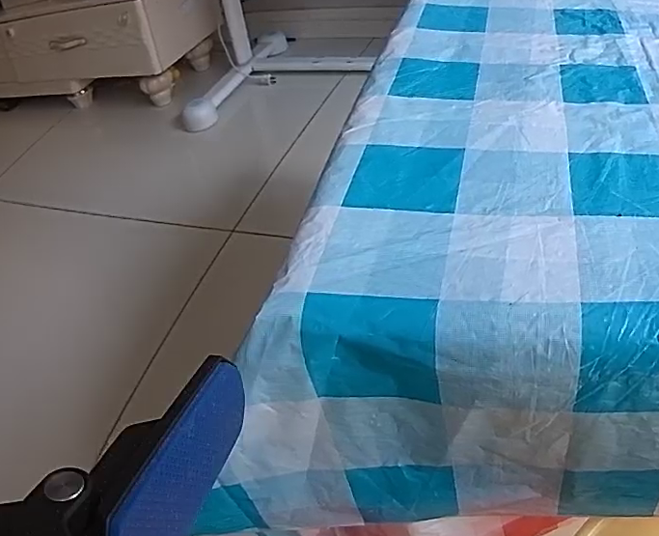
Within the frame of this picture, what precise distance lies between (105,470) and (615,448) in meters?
0.225

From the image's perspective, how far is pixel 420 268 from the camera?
9.72 inches

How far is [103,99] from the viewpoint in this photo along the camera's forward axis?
1.509 metres

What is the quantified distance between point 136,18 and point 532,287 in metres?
1.261

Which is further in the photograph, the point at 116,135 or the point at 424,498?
the point at 116,135

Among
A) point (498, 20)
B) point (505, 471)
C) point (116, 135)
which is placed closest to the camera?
point (505, 471)

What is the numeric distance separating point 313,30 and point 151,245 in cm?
81.5

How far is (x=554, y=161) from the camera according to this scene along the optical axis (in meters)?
0.286

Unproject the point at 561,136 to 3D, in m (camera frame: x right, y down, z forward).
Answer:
(0.125, -0.071, 0.302)

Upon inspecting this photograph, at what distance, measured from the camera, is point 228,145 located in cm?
121.6

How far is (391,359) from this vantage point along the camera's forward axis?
0.766 ft

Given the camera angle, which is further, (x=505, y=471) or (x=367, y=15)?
(x=367, y=15)

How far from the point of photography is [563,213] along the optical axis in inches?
10.10

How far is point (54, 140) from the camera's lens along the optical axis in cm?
140.2

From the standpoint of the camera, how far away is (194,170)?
3.849 ft

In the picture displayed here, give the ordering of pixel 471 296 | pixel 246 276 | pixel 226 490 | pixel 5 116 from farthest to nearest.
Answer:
pixel 5 116 → pixel 246 276 → pixel 226 490 → pixel 471 296

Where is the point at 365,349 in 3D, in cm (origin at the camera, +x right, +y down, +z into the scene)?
(1.4, 3.2, 23.6)

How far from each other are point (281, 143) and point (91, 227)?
0.420m

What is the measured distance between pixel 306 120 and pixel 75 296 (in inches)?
23.61

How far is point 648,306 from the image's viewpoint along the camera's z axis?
204mm

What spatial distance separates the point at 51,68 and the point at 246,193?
80.4 centimetres

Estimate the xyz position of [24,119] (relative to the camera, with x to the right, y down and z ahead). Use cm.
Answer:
(-92.0, -39.2, 155.1)

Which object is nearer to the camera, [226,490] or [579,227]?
[579,227]
